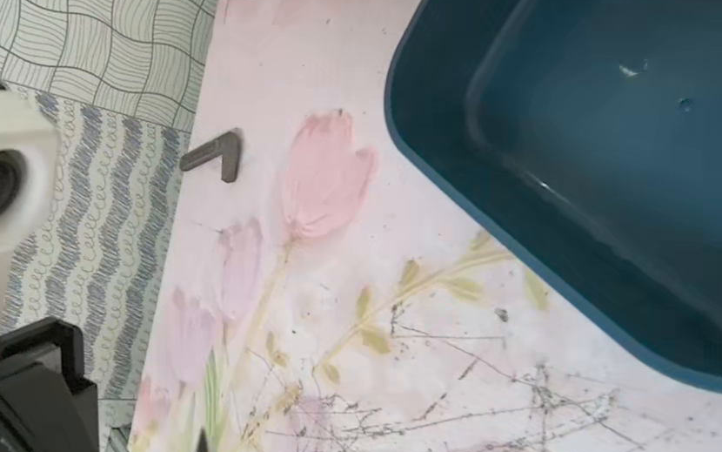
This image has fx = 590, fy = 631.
> between pixel <605, 377> and pixel <484, 66> which is further from camera
pixel <484, 66>
> Guess how far the storage box at pixel <446, 23> is from the lens. (in cm) Round it.
38
> Estimate how far from the lens pixel <678, 214> is. (in cm) Round it.
34
> depth from camera for pixel <190, 300>
(in cm) Round it.
64
> Say which is nearer to the lens: pixel <559, 372> or pixel <403, 381>.
pixel <559, 372>
> Give an estimate of the distance between the storage box at pixel <446, 23> and pixel <257, 83>. (in cm) Round it.
27
